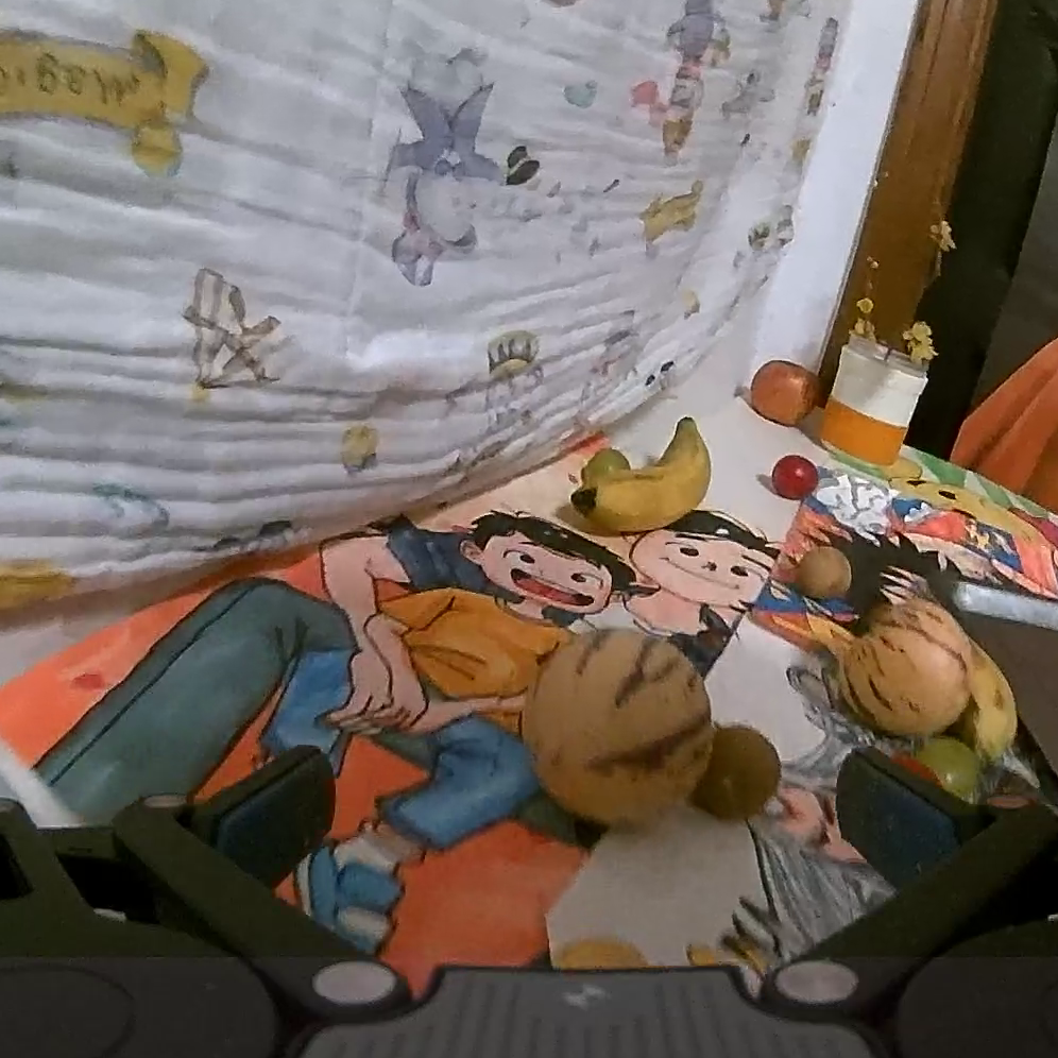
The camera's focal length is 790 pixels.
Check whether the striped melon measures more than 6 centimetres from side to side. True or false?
false
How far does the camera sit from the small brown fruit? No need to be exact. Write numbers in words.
twenty-two centimetres
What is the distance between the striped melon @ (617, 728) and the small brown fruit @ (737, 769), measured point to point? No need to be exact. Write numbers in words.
five centimetres
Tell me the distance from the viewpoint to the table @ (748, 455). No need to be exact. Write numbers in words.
sixty centimetres
